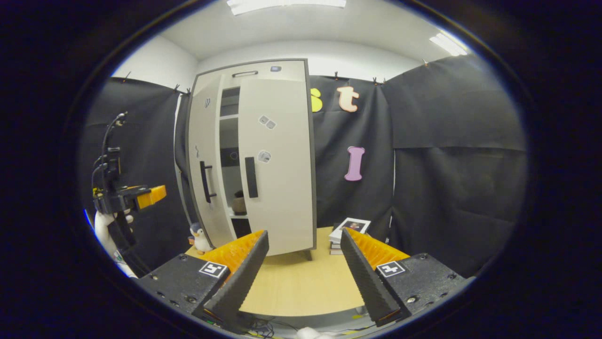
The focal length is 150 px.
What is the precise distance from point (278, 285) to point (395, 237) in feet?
3.75

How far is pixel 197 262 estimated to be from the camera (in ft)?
0.20

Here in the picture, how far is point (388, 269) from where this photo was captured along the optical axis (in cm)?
6.1

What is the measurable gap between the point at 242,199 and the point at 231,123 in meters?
0.40

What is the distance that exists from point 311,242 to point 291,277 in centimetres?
21.5

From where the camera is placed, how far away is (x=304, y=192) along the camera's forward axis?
554 millimetres

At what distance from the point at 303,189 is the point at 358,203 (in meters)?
0.79

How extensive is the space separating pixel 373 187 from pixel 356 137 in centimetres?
48.2

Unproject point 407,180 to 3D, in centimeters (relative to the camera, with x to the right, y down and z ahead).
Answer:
(81.0, 6.0, 94.4)

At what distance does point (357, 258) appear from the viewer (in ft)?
0.29

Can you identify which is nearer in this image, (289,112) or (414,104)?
(289,112)

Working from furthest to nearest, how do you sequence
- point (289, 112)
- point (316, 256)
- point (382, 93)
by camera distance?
point (382, 93)
point (316, 256)
point (289, 112)

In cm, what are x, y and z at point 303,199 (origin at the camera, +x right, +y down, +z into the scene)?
(0.5, 11.1, 55.5)

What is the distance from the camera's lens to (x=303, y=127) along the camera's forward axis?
0.52 metres

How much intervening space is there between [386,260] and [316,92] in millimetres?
1294

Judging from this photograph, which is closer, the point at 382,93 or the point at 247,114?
the point at 247,114

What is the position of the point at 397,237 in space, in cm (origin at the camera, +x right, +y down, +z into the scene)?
(86.0, 65.3, 103.6)

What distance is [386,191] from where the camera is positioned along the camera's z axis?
44.42 inches

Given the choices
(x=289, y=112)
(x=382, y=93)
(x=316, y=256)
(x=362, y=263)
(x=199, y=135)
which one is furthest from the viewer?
(x=382, y=93)

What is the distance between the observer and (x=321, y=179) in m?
1.13

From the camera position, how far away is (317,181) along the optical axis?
1129 millimetres

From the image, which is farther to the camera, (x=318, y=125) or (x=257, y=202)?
(x=318, y=125)

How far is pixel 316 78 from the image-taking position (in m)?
1.07
